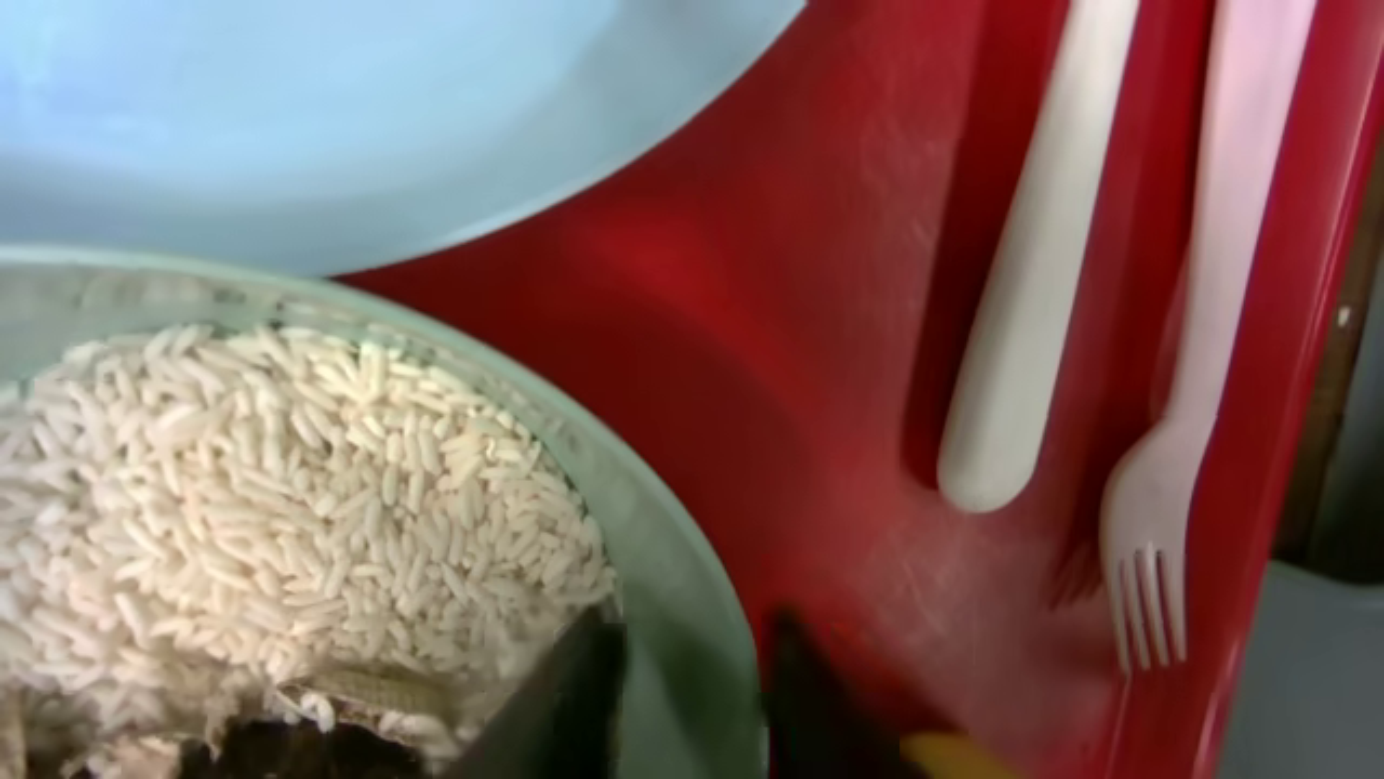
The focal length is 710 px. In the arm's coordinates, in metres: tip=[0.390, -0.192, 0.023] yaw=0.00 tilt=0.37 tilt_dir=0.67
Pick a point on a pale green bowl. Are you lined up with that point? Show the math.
Pale green bowl: pixel (649, 520)
Where the gripper would land: (683, 635)
Error right in the picture ≈ -0.004 m
Error up in the picture ≈ 0.016 m
Picture right, in the arm's axes = (cos(yaw), sin(yaw)) = (cos(0.00), sin(0.00)) = (1.000, 0.000)
Picture up, in the arm's axes = (-sin(yaw), cos(yaw)) = (0.000, 1.000)
Move = error right × picture right + error up × picture up = -0.004 × (1.000, 0.000) + 0.016 × (0.000, 1.000) = (-0.004, 0.016) m
Target = tip + move = (0.390, -0.192) + (-0.004, 0.016) = (0.386, -0.176) m
Length of the move = √((-0.004)² + 0.016²) = 0.016 m
Lined up (within 0.02 m)? 0.016 < 0.02, so yes
